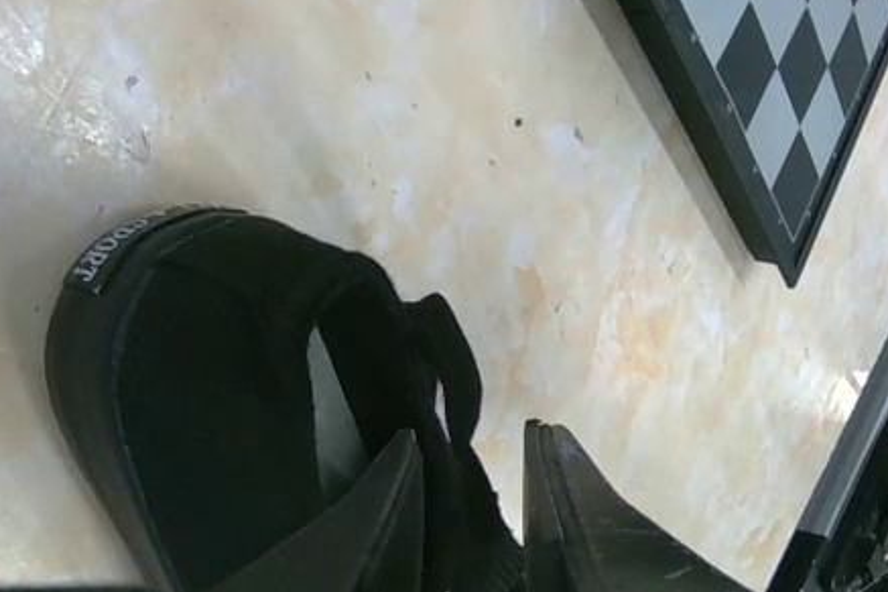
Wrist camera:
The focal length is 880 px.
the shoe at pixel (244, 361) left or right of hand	left
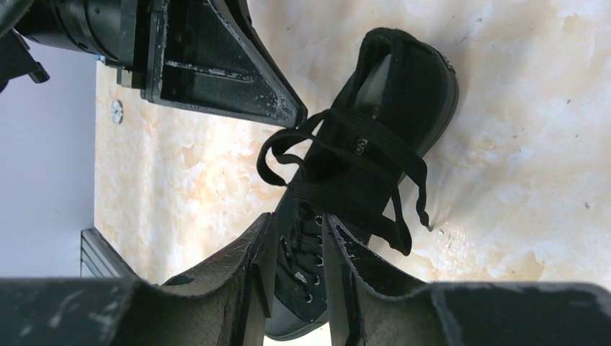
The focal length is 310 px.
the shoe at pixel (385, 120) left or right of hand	right
